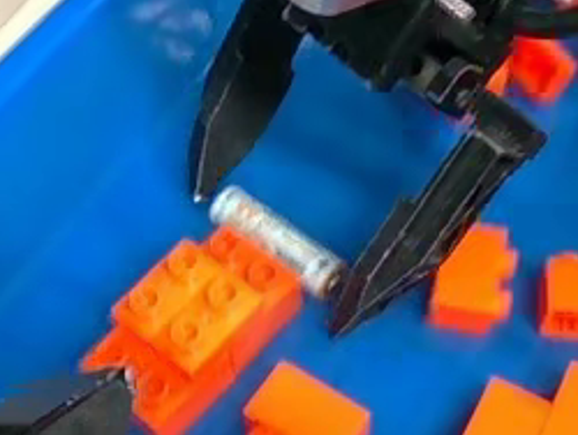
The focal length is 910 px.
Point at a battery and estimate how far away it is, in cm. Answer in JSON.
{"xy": [271, 234], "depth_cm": 26.3}
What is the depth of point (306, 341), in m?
0.260
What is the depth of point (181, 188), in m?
0.283
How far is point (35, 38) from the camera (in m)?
0.239
